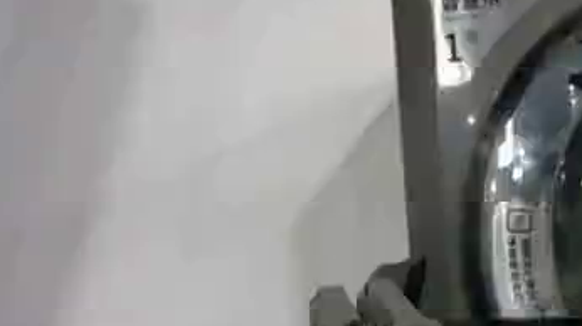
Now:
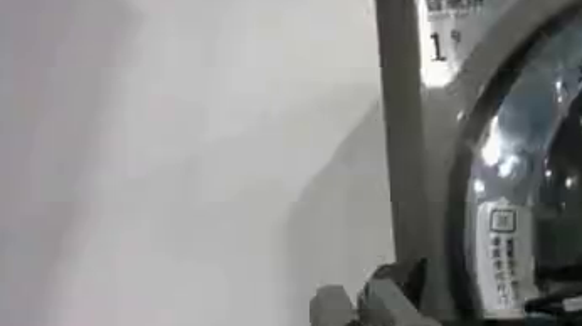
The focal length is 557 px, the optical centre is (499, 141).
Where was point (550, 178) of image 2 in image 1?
[565, 180]
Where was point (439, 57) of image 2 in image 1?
[455, 57]
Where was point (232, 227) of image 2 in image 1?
[244, 227]
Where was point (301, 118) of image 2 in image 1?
[312, 119]
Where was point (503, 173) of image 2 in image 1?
[518, 174]
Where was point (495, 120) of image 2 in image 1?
[510, 120]
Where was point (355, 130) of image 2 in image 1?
[366, 131]
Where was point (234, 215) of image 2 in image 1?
[245, 215]
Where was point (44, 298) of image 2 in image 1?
[58, 296]
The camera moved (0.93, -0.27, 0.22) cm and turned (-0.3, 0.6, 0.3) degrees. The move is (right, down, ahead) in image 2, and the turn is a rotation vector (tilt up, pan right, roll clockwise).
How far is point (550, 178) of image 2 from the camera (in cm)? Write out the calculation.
Match in image 1: (565, 180)
Lens distortion: small
Without the rotation = (565, 180) rotated by (0.3, -0.6, -0.3) degrees = (559, 177)
Parallax in x = 559 - 550 = 9 px, too small to triangulate
Depth ≈ 59.8 cm
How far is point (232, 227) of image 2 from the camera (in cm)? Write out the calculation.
Match in image 1: (244, 227)
Lens distortion: small
Without the rotation = (244, 227) rotated by (0.3, -0.6, -0.3) degrees = (238, 226)
Parallax in x = 238 - 232 = 6 px, too small to triangulate
Depth ≈ 130.1 cm
